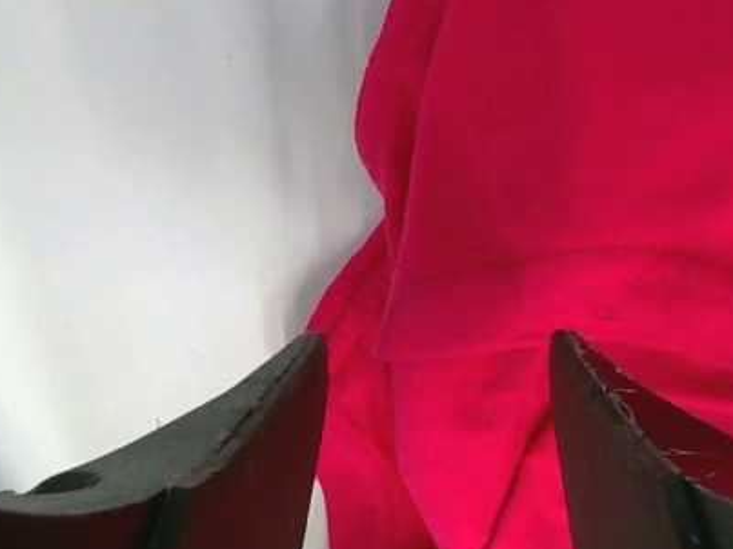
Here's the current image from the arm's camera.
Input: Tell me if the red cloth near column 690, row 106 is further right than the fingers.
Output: yes
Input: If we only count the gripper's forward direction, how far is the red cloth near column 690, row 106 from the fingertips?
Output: I'd say 1.2in.
